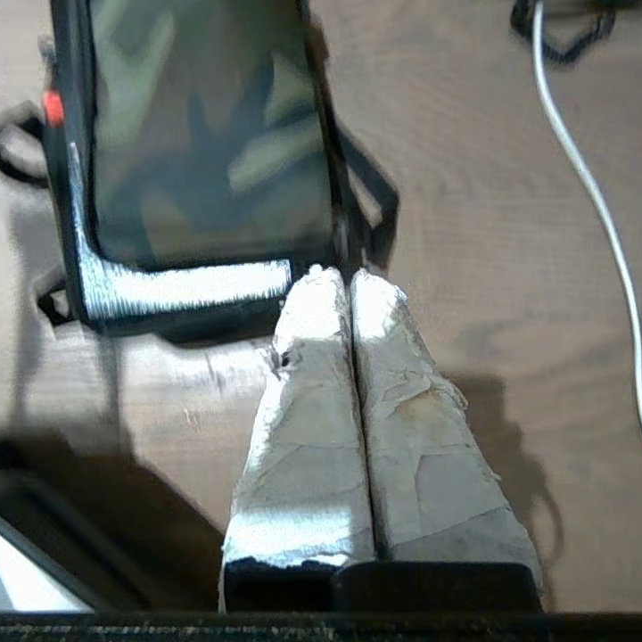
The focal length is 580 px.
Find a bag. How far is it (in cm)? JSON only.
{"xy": [201, 154], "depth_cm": 42.1}
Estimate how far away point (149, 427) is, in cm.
60.2
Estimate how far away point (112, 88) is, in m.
0.42
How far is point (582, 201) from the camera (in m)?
0.58
